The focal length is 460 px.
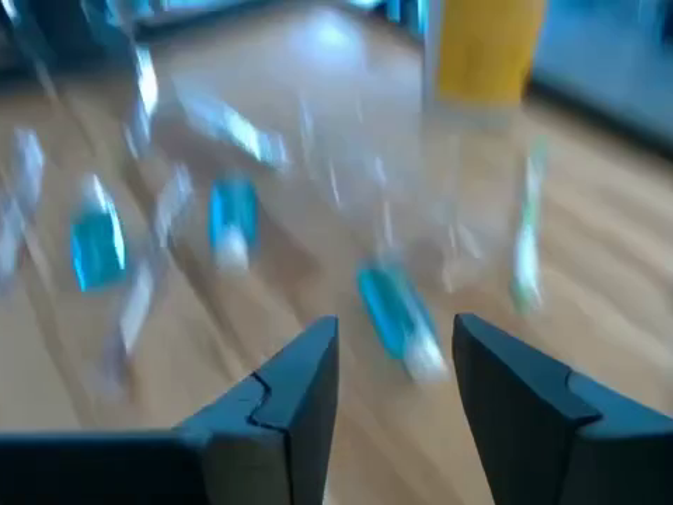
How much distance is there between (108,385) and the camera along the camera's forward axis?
28.9 cm

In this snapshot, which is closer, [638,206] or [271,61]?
[638,206]

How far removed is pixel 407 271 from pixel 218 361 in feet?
0.49

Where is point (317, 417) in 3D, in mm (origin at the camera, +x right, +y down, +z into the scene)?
(-3, 27, 75)

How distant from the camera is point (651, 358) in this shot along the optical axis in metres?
0.28

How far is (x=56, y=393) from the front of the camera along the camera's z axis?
0.943ft

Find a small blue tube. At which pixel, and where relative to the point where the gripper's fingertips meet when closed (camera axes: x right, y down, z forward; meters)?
(394,321), offset (0.022, 0.027, 0.184)

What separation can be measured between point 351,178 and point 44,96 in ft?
1.27

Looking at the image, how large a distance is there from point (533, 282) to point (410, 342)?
0.375 feet

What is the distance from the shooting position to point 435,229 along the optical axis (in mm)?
369

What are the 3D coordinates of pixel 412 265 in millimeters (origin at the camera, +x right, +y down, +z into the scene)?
(59, 10, 345)

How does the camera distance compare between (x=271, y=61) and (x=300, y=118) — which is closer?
(x=300, y=118)

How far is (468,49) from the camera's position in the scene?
40.1 centimetres

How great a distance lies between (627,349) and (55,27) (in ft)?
2.20

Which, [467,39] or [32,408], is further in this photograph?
[467,39]

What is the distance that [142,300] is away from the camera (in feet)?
1.08

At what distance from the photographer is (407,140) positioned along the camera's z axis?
452 millimetres

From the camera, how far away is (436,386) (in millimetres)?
280
